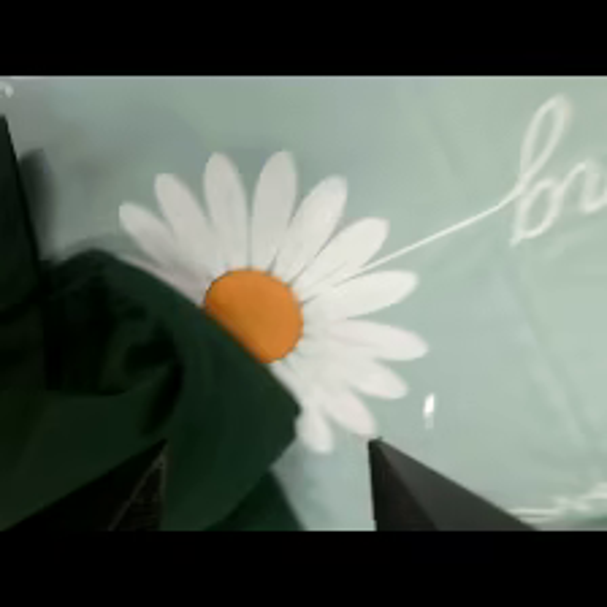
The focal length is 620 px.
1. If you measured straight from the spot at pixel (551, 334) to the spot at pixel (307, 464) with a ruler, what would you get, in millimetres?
111
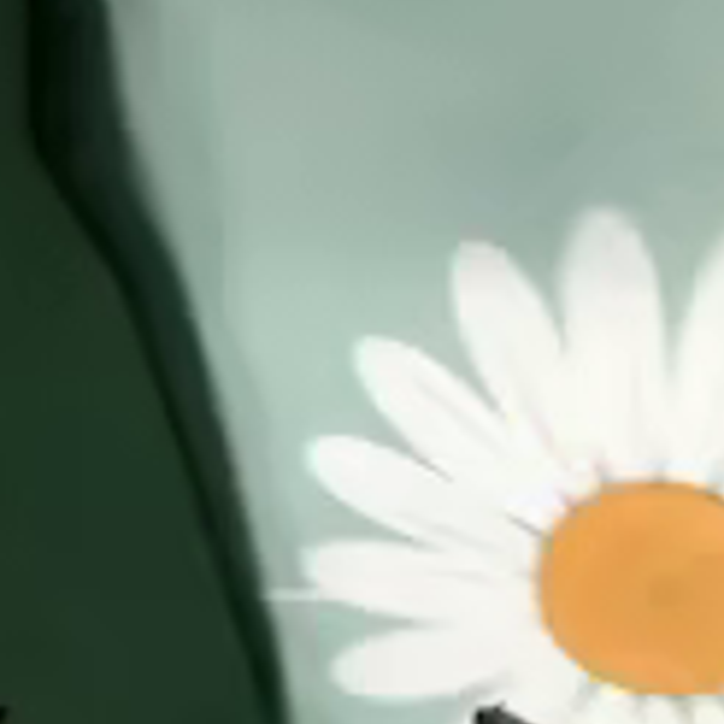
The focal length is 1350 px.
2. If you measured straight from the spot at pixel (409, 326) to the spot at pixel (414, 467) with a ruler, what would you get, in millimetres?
25
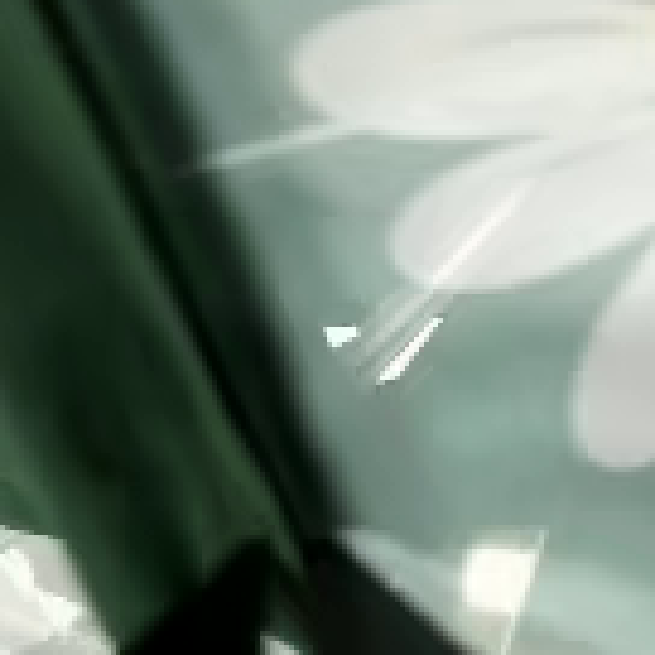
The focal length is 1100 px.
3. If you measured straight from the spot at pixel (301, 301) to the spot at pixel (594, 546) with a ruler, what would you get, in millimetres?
53
